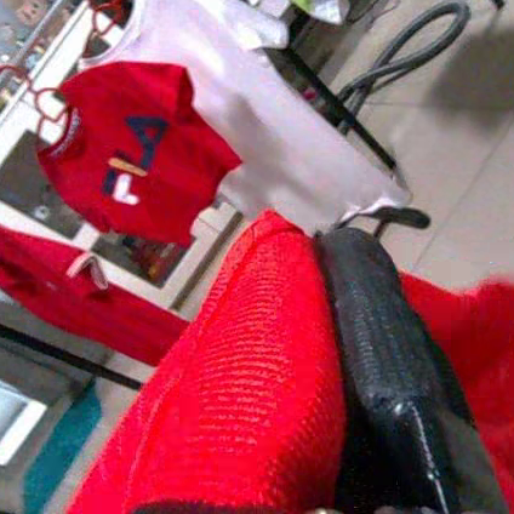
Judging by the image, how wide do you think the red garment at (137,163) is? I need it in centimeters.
Approx. 31.8 centimeters.
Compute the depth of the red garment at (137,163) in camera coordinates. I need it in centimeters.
Approx. 92.6 centimeters.
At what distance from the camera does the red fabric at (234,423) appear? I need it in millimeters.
Approx. 56 millimeters.
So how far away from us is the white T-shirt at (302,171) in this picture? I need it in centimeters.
Approx. 108.4 centimeters.
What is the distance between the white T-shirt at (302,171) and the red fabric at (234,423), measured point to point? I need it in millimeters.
Approx. 1038 millimeters.
